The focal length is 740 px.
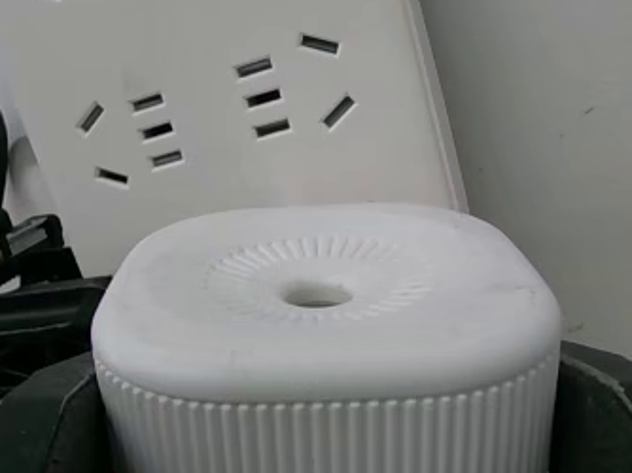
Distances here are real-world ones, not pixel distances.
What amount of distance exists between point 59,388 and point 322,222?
5.4 cm

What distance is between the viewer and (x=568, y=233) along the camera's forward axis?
0.193 meters

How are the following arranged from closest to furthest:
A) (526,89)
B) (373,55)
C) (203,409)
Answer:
(203,409), (373,55), (526,89)

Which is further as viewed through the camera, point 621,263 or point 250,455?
point 621,263

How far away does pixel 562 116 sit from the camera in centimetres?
18.0

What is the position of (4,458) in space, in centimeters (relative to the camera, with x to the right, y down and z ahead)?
(-3.0, 2.2, 6.8)

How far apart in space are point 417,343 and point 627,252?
13.1cm

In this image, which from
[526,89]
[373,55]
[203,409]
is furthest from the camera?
[526,89]

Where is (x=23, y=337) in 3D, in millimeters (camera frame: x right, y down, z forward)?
(-70, 25, 171)

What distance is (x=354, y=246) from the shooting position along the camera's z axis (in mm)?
110

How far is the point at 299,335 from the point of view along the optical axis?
0.078m

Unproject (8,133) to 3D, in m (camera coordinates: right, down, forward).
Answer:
(-0.119, -0.040, 0.280)

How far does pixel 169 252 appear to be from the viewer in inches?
4.31

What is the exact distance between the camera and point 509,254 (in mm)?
103

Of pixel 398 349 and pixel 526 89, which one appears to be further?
pixel 526 89

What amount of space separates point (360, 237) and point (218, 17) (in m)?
0.058

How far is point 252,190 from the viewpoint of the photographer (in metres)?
0.157

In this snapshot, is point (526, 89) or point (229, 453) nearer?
point (229, 453)

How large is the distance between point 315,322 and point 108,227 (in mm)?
97

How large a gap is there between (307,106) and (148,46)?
0.113 ft

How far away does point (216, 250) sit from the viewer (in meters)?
0.111

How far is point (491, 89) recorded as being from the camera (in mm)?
184

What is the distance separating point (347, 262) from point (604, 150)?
0.100 metres
